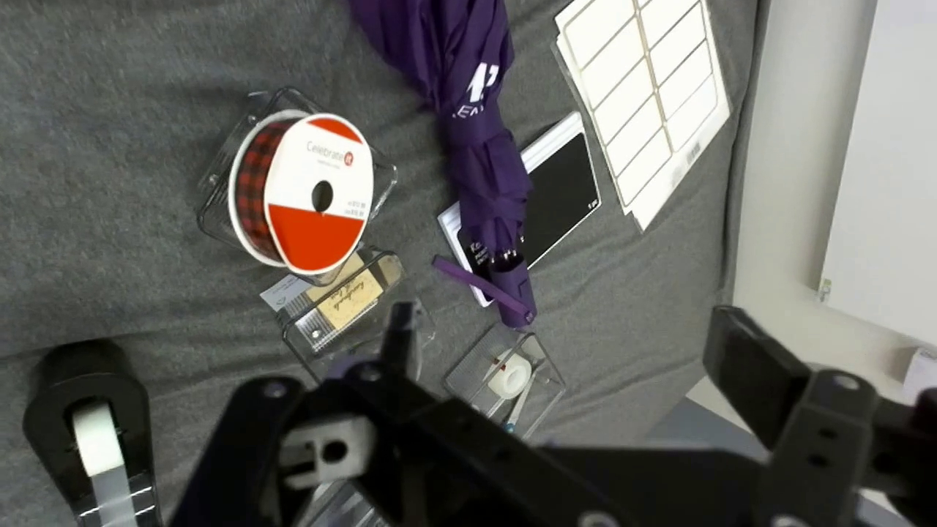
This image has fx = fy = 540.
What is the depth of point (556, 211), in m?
0.597
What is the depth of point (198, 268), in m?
0.391
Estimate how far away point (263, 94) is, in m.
0.376
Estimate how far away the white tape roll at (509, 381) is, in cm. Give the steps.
True size ~ 5.2 cm
Edge pixels: (497, 394), (527, 360)
Size in the image = sqrt((527 - 497)**2 + (394 - 360)**2) = 45 px
Depth = focal length * true size / size in the image = 540 * 5.2 / 45 = 62.4 cm
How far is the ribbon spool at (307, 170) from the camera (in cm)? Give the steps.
True size ~ 9.5 cm
Edge pixels: (273, 265), (328, 114)
Size in the image = sqrt((328 - 273)**2 + (265 - 114)**2) = 161 px
Depth = focal length * true size / size in the image = 540 * 9.5 / 161 = 31.9 cm
